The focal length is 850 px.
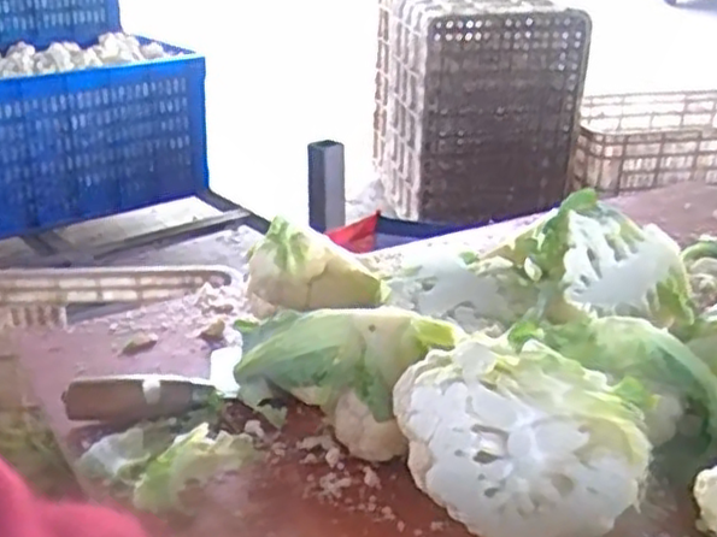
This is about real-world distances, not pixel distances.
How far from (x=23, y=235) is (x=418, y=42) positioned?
808 millimetres

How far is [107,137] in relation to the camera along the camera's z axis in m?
1.51

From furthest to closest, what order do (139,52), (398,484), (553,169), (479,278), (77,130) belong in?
(553,169)
(139,52)
(77,130)
(479,278)
(398,484)

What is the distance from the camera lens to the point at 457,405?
451 millimetres

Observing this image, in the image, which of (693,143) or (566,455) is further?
(693,143)

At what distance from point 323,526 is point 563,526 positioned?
0.13 m

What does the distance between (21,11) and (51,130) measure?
39.6cm

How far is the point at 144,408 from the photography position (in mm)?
566

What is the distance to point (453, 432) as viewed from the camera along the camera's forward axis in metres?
0.45

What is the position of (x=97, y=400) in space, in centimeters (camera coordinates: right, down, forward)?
(-17.6, 8.9, 56.5)

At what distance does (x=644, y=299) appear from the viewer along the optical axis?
60.2cm

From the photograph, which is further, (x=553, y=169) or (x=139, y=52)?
(x=553, y=169)

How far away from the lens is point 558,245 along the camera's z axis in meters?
0.60

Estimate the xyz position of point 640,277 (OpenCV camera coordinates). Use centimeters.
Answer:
(19.9, 0.6, 60.7)

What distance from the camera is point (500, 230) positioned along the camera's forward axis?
912 millimetres

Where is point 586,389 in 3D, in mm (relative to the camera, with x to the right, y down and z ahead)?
(116, 62, 437)

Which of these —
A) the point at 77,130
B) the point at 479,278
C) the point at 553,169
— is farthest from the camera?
the point at 553,169

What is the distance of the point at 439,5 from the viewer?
5.339 feet

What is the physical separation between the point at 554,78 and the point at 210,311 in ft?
3.72

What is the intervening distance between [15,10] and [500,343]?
153.2cm

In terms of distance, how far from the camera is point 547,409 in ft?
1.45

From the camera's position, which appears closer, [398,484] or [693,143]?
[398,484]

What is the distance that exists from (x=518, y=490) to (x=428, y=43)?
1.27 m
